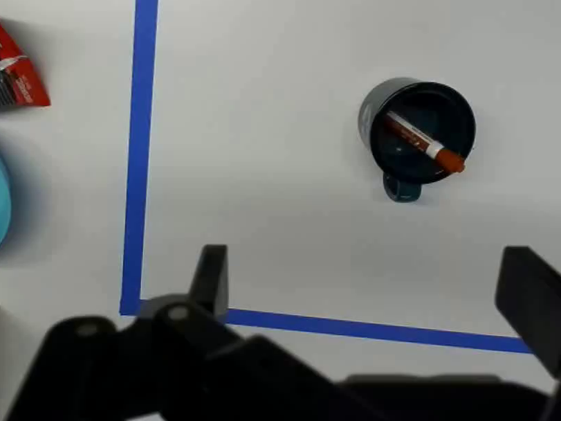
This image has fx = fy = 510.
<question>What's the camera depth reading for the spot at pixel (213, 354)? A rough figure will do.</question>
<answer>approx. 10 centimeters</answer>
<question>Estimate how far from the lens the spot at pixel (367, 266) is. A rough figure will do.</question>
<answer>approx. 66 centimeters</answer>
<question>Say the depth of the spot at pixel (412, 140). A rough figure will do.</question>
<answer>approx. 53 centimeters</answer>
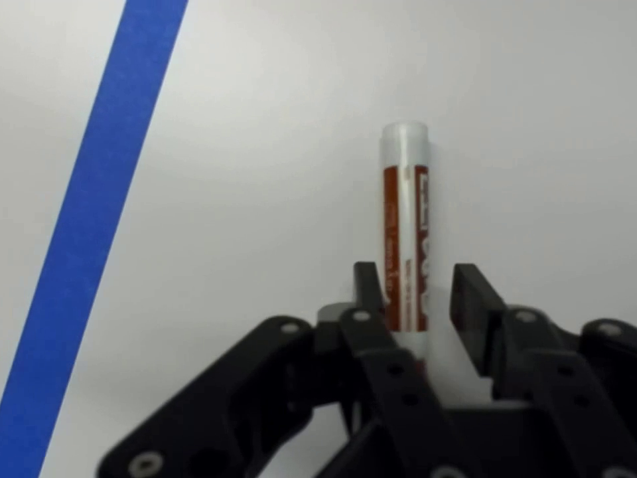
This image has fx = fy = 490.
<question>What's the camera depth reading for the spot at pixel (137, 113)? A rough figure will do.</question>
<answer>approx. 20 centimeters</answer>
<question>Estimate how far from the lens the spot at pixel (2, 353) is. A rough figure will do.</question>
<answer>approx. 20 centimeters</answer>
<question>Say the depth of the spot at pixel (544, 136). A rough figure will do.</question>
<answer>approx. 21 centimeters</answer>
